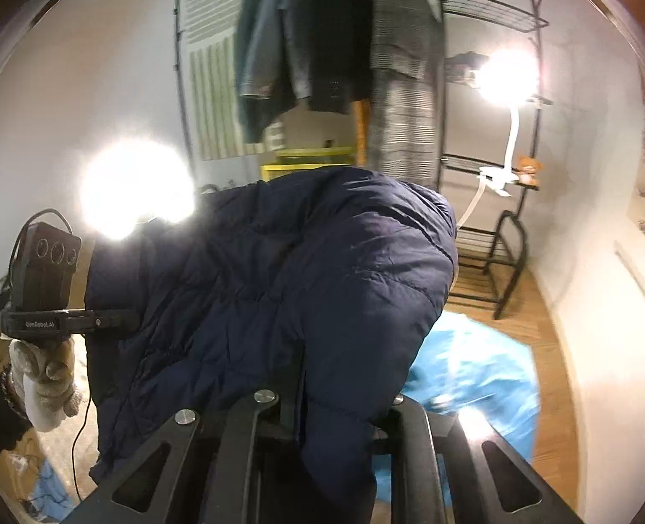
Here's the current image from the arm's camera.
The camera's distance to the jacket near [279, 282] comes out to 163 mm.
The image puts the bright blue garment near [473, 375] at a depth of 266 mm.
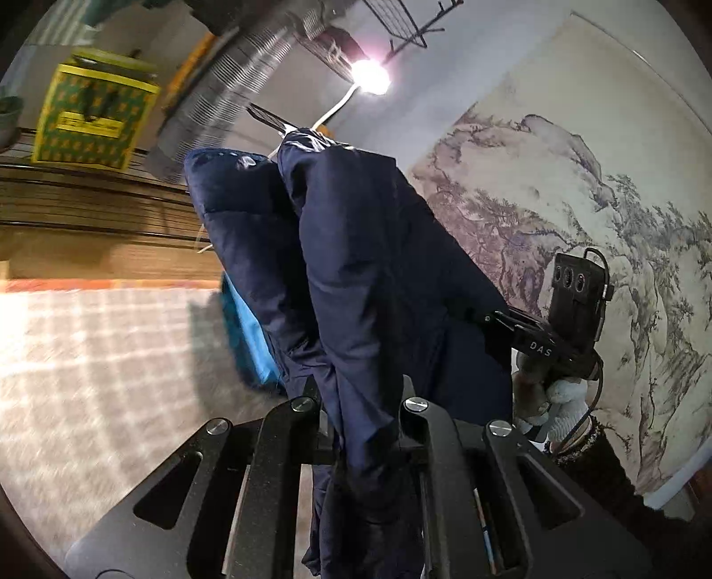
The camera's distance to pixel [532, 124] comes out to 841 mm.
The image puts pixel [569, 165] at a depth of 778 mm.
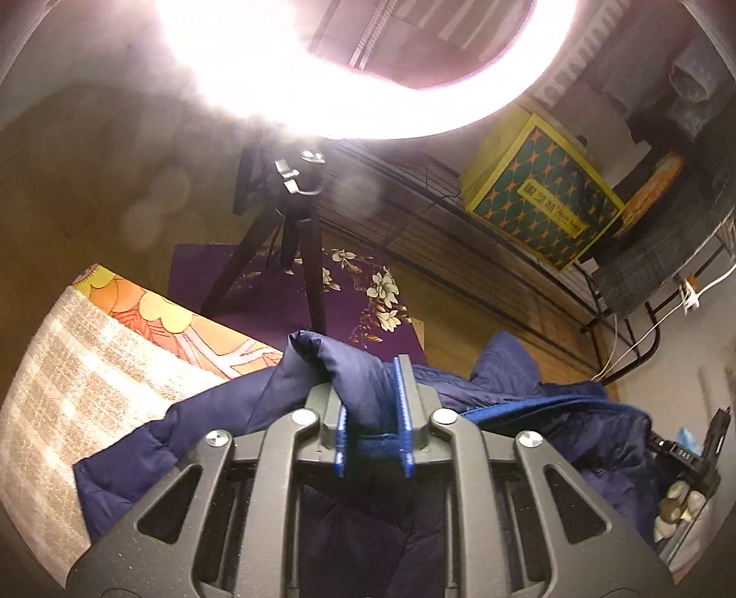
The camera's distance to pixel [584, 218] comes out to 490 mm.
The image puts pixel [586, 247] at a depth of 544 mm.
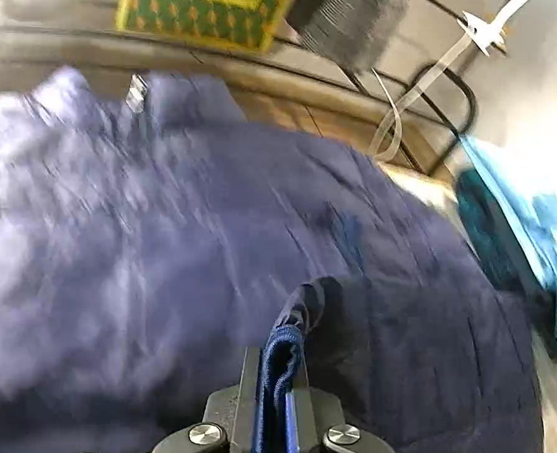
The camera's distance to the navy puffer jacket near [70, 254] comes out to 197 mm.
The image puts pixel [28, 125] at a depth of 260 mm.
